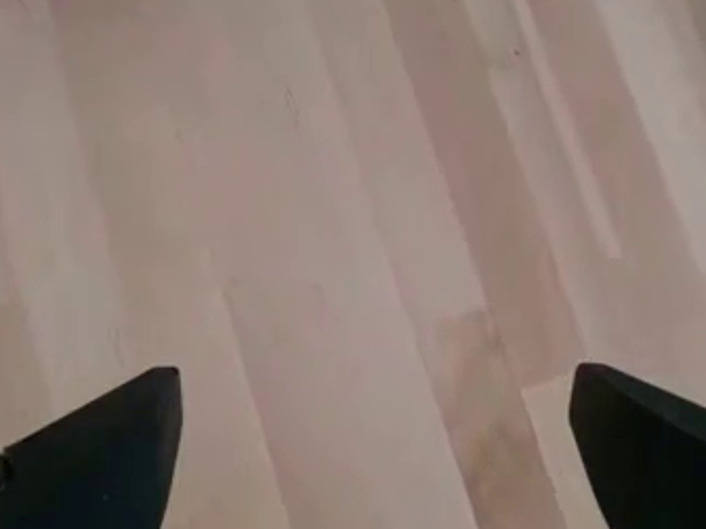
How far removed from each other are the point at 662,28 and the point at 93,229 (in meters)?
0.38

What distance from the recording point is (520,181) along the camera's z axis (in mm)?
411

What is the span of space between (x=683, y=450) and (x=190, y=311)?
0.29 metres

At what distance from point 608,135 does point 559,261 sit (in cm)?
9.1

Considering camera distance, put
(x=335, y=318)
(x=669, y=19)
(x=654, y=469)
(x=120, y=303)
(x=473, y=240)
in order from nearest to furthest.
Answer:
(x=654, y=469)
(x=120, y=303)
(x=335, y=318)
(x=473, y=240)
(x=669, y=19)

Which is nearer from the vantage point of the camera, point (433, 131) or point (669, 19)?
point (433, 131)

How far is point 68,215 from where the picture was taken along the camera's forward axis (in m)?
0.34

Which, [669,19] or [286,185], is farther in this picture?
[669,19]

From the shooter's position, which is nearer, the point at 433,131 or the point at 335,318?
the point at 335,318

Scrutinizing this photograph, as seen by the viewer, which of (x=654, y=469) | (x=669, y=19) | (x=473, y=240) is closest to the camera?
(x=654, y=469)

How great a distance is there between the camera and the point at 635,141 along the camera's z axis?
0.44 metres

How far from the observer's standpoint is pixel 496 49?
42.8cm

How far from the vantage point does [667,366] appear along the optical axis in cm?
40.6

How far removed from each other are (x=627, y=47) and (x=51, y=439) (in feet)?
1.51

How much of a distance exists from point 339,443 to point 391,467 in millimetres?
30

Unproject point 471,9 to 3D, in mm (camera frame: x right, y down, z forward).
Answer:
(73, -158, 430)

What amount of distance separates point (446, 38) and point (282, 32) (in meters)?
0.10

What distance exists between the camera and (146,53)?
37.4 centimetres

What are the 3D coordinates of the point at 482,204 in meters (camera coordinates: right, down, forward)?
(0.074, -0.034, 0.401)

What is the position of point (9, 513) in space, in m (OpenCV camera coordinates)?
(-0.031, 0.023, 0.060)

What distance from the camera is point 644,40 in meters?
0.46

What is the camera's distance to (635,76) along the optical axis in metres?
0.45

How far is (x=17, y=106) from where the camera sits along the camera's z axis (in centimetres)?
35.0
